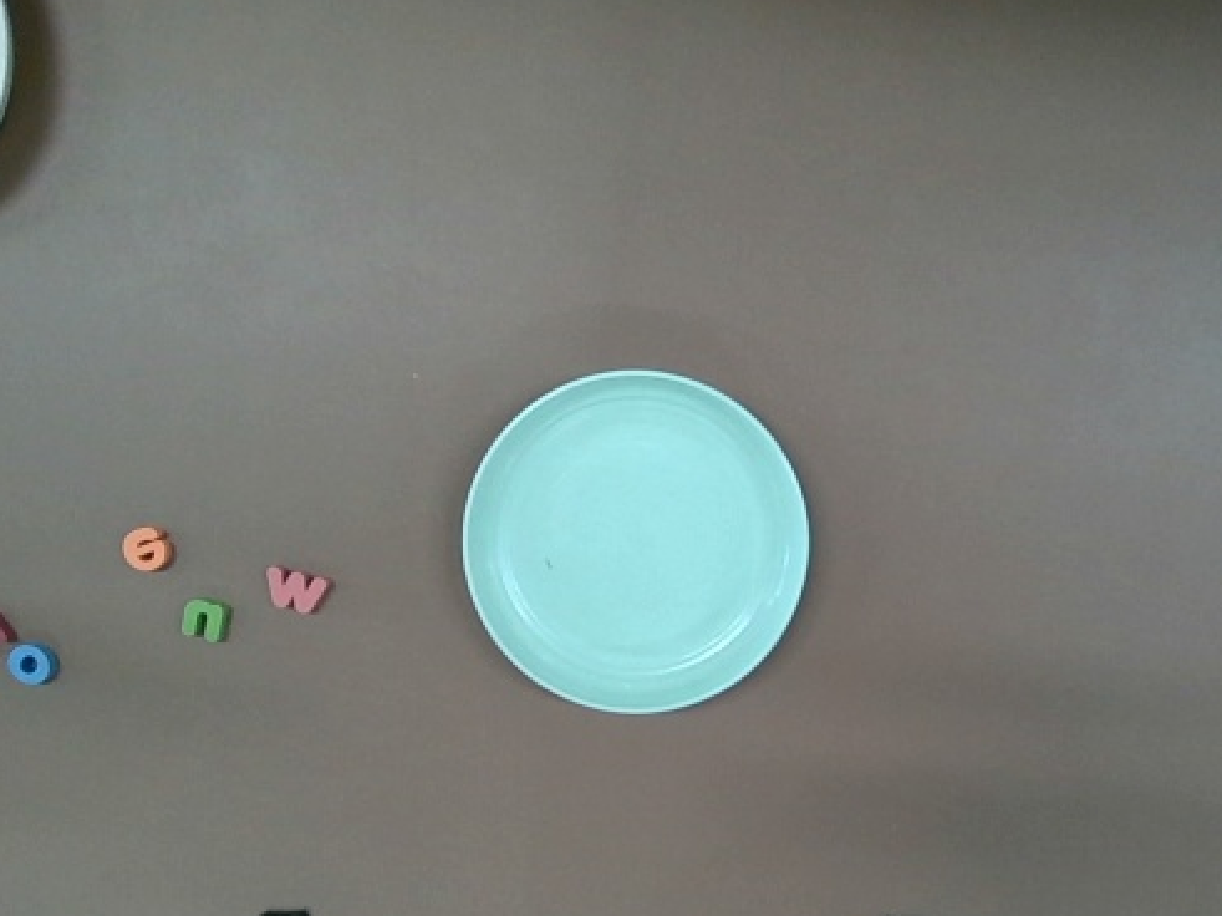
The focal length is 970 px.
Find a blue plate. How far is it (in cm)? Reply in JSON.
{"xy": [638, 536], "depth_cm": 57.5}
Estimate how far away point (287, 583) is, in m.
0.58
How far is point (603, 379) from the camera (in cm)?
54.0
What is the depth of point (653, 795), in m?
0.61
